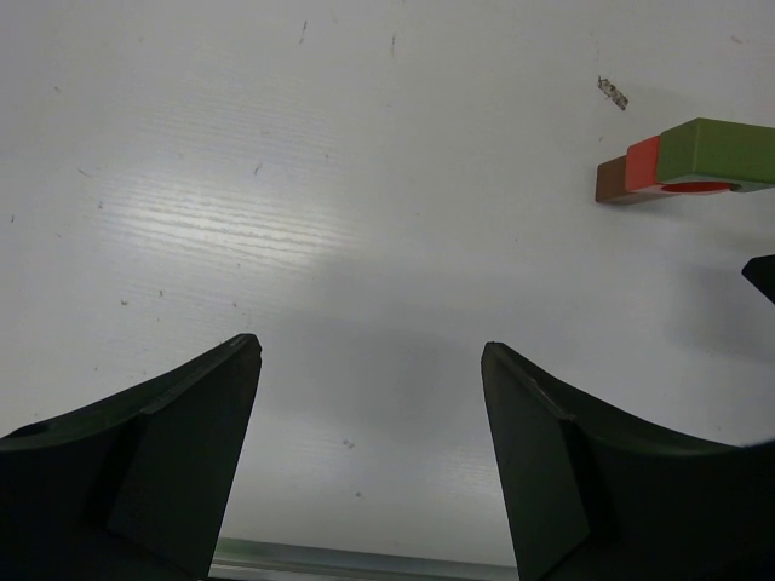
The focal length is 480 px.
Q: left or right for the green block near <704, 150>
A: Right.
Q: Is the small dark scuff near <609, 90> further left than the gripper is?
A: No
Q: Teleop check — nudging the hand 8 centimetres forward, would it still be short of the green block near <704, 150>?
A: Yes
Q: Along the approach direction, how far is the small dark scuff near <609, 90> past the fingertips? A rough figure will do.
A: About 0.28 metres, forward only.
